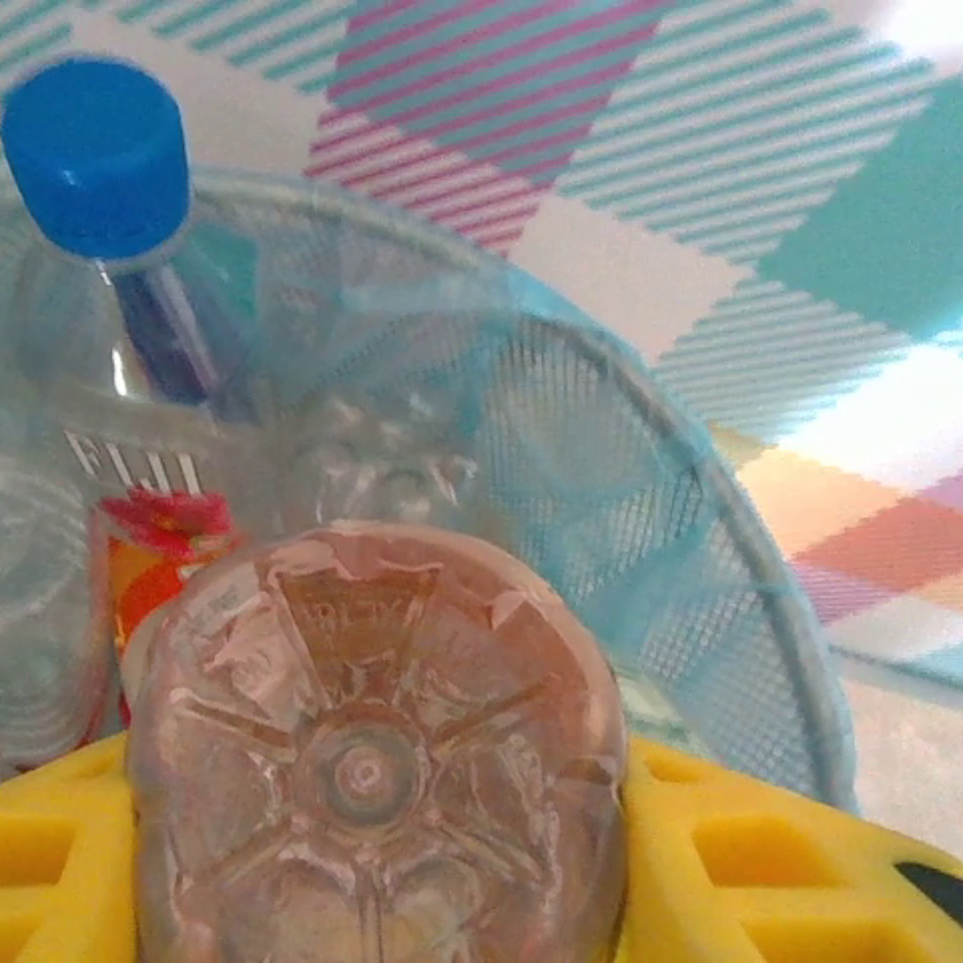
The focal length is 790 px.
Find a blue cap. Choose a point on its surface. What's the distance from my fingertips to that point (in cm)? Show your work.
Where the fingertips would meet: pixel (382, 782), depth ≈ 9.3 cm
Blue cap: pixel (91, 129), depth ≈ 11.7 cm
Forward = object depth − fingertip depth = 11.7 − 9.3 = 2.4 cm
Right of the fingertips ≈ -4.4 cm
Down from the fingertips ≈ -8.8 cm
Total distance = √(forward² + right² + down²) = √(2.4² + (-4.4)² + (-8.8)²) = 10.1 cm
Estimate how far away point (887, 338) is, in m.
0.324
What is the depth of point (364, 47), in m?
0.254
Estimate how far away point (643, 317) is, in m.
0.337
